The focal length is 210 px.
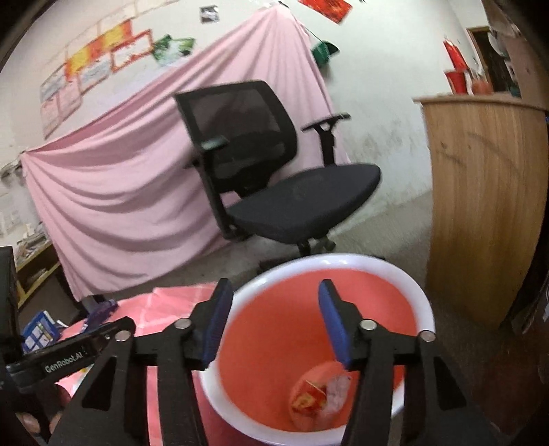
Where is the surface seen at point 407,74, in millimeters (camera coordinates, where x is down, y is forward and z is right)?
(-1174, 1017, 1024)

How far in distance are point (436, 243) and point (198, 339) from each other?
0.754 metres

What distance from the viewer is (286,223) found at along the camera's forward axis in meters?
0.443

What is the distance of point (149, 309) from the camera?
31.4cm

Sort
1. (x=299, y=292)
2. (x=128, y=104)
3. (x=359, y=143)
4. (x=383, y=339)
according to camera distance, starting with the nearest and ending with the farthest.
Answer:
(x=383, y=339) → (x=299, y=292) → (x=128, y=104) → (x=359, y=143)

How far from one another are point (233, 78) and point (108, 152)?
2.474 feet

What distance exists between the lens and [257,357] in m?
0.291

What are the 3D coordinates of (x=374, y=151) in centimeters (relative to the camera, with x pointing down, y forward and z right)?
(-50.1, 118.1, 66.1)

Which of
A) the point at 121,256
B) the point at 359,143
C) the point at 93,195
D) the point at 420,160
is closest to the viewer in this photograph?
the point at 93,195

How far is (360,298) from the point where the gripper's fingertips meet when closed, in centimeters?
21.9

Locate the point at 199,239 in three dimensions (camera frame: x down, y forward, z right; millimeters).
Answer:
(52, 1039, -374)

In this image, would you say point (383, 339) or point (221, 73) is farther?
point (221, 73)

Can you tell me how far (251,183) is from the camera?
86.4 centimetres

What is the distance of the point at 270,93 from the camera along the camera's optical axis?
81.0 cm

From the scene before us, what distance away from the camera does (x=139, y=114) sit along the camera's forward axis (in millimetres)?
778

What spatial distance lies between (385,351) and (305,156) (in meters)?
1.065

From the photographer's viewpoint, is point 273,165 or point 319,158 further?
point 319,158

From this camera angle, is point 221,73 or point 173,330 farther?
point 221,73

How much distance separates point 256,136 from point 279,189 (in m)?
0.276

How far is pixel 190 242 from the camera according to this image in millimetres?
1037

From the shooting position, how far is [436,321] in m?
0.543

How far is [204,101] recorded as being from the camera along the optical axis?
0.672 meters

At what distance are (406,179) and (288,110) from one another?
3.327 feet

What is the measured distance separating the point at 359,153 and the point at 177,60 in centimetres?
119.0

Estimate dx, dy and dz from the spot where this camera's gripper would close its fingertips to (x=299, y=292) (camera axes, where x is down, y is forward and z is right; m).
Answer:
(0.067, 0.205, 0.044)

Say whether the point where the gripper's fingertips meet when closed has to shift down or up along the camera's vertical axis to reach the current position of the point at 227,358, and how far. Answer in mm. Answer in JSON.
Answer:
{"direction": "down", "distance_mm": 135}

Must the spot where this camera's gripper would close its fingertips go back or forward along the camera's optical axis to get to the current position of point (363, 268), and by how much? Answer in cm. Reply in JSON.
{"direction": "forward", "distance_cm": 15.8}
